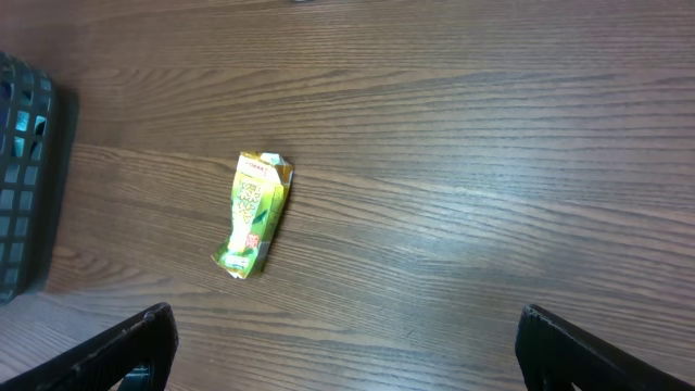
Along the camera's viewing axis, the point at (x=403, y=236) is 36.2 cm out.
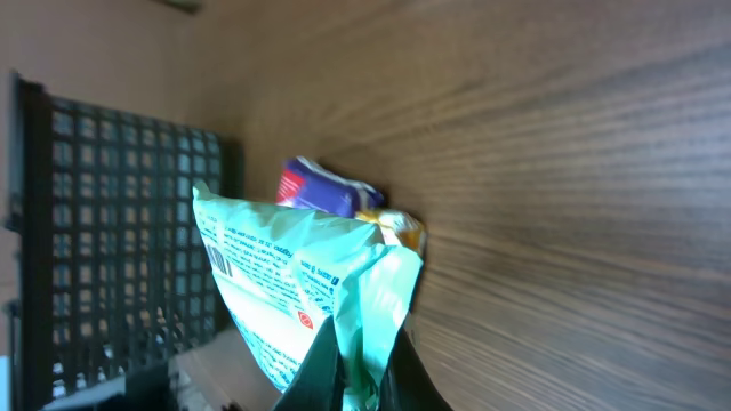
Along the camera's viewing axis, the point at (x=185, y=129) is 55.6 cm out.
